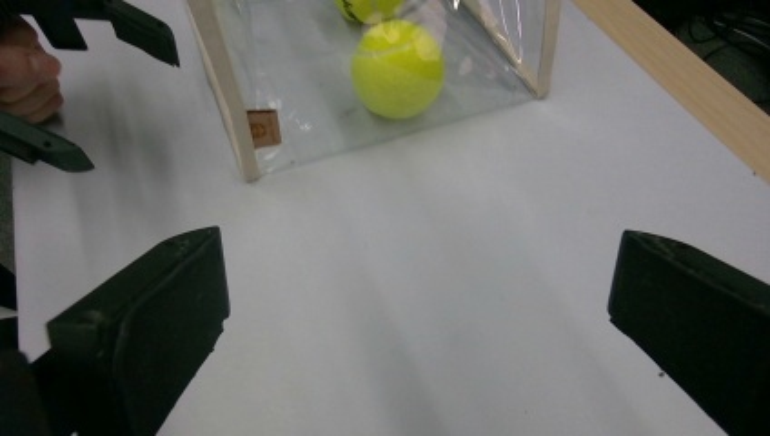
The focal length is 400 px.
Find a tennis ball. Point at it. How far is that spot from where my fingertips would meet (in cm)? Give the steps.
Where the fingertips would meet: pixel (415, 240), depth ≈ 11.2 cm
Tennis ball: pixel (396, 66), depth ≈ 26.2 cm
Forward = object depth - fingertip depth = 26.2 - 11.2 = 15.0 cm
Right of the fingertips ≈ -0.1 cm
Down from the fingertips ≈ -10.7 cm
Distance = √(forward² + right² + down²) = √(15.0² + (-0.1)² + (-10.7)²) = 18.4 cm
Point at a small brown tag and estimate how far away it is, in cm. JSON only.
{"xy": [264, 118], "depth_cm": 23.5}
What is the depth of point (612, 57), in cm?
35.9
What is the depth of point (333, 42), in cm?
34.8
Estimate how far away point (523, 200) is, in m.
0.278
